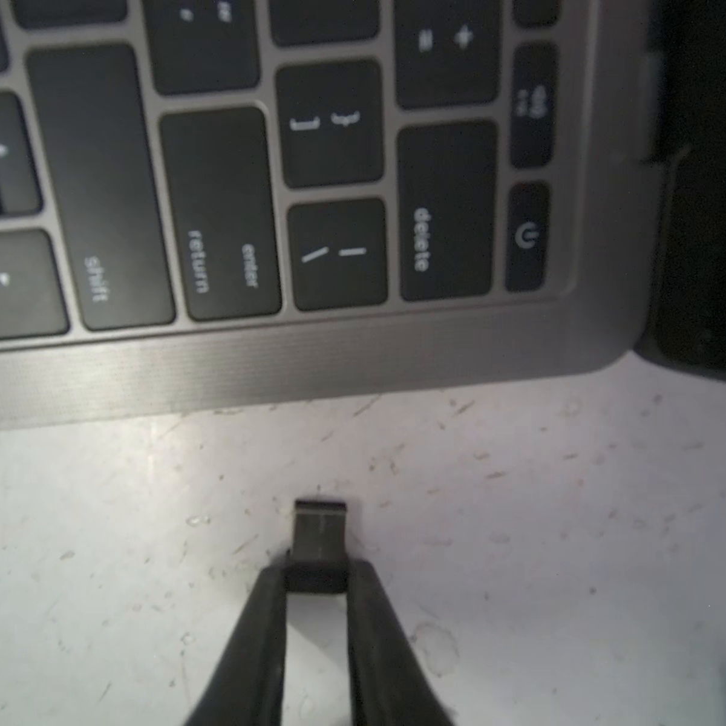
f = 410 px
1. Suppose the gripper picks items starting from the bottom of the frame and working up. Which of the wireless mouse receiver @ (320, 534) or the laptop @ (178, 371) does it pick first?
the wireless mouse receiver
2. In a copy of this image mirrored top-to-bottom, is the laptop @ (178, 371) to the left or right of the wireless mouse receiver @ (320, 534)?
left
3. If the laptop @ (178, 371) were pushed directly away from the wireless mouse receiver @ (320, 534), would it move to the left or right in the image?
left
